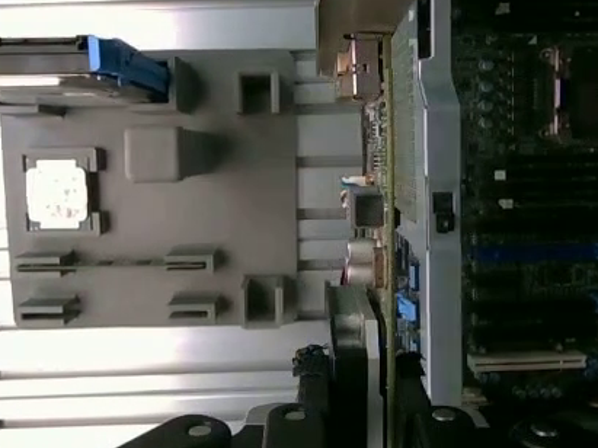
From the viewpoint of this photo, the grey holder at column 154, row 269 is 43.8 centimetres away.
Looking through the camera, the gpu at column 364, row 329 is about 13.6 centimetres away.
Taking depth into account, the grey holder at column 154, row 269 and the gpu at column 364, row 329 are 32.6 centimetres apart.
The motherboard at column 589, row 213 has a depth from the camera of 41.3 centimetres.
Of the point at column 120, row 301 and the point at column 272, row 83, the lower depth value goes to the point at column 272, row 83.
From the lens, the point at column 504, row 362 is about 42.1 centimetres away.
In this image, the depth of the point at column 111, row 278 is roughly 44.0 centimetres.
As far as I can tell, the point at column 74, row 330 is 45.6 centimetres from the camera.
